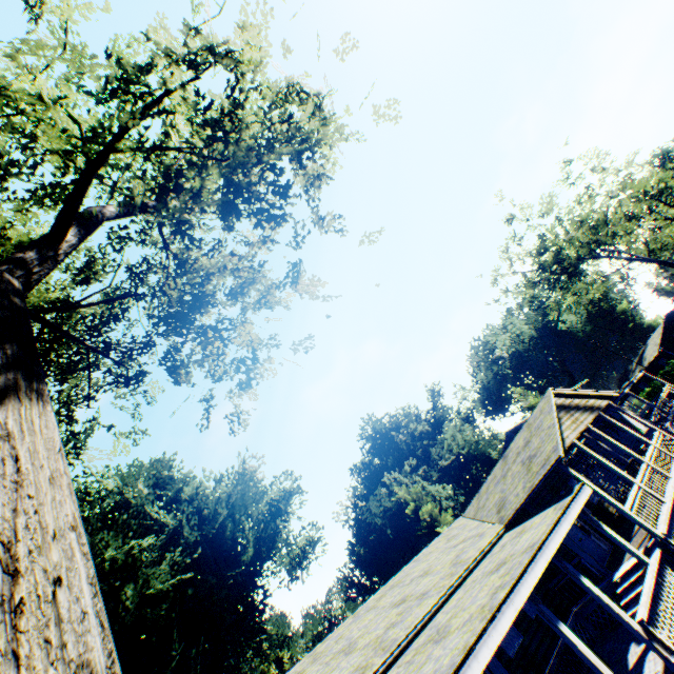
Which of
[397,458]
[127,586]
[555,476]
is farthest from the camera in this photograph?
[397,458]

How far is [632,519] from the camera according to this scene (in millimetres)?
11656

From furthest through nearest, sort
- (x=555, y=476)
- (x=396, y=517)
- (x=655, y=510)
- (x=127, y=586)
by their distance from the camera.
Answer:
(x=396, y=517)
(x=127, y=586)
(x=555, y=476)
(x=655, y=510)

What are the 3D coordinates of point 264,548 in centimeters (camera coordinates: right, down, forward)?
(-834, 2442, 3897)

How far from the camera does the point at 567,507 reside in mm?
10977

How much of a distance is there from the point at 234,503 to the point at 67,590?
40.3m

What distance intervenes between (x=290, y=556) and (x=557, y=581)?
98.3 ft

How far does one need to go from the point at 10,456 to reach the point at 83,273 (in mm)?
10841

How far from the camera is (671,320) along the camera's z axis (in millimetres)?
51906

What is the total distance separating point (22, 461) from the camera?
1501 mm

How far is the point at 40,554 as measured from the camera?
120 centimetres

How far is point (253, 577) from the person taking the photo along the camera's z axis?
37688 mm

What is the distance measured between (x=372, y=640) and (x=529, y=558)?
20.1 feet

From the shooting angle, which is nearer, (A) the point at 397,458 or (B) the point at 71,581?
(B) the point at 71,581

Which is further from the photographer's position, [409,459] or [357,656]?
[409,459]

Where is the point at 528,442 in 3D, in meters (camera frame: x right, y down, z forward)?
(9.43, 5.22, 16.62)

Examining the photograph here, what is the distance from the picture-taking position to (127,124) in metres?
4.88

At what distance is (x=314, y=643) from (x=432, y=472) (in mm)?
41895

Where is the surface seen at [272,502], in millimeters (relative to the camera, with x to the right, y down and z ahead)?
(-7219, 18488, 37562)

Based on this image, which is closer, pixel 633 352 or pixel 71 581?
pixel 71 581

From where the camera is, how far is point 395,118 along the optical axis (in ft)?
34.1

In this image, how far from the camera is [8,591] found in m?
1.08

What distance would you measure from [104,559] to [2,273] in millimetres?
34199
